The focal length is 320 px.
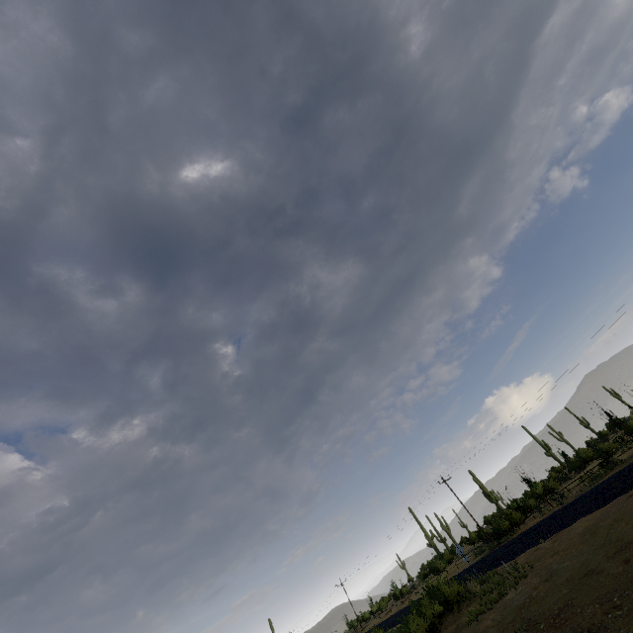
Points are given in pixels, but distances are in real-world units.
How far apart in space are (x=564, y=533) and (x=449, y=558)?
44901 millimetres

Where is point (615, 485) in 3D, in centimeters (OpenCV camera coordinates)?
(1920, 1082, 2031)

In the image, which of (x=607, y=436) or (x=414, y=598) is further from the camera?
(x=607, y=436)

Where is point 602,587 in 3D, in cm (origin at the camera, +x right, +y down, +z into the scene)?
(959, 909, 1060)

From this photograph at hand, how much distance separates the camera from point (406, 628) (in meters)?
19.3

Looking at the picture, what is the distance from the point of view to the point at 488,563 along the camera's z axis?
92.1 ft

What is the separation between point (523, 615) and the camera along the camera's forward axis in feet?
43.2

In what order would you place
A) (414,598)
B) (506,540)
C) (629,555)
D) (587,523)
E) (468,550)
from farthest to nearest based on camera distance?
(468,550) > (414,598) > (506,540) > (587,523) > (629,555)

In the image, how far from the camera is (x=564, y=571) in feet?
46.3

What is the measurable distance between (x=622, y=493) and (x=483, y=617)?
401 inches

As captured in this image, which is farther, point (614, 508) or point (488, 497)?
point (488, 497)

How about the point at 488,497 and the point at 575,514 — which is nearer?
the point at 575,514

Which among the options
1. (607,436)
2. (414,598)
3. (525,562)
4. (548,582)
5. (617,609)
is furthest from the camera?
(607,436)

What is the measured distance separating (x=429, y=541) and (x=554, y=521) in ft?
150

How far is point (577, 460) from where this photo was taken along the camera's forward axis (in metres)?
40.2

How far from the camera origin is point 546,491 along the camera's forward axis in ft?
123

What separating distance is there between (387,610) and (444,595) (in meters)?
56.2

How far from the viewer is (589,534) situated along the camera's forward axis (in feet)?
51.5

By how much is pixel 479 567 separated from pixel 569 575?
2088 cm

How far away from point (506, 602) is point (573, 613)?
6968 mm

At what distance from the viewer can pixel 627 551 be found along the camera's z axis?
11.6 m

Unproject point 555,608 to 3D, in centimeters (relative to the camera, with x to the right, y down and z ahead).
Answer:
(881, 1078, 1167)

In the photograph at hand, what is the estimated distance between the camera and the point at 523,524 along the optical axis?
33.4 m
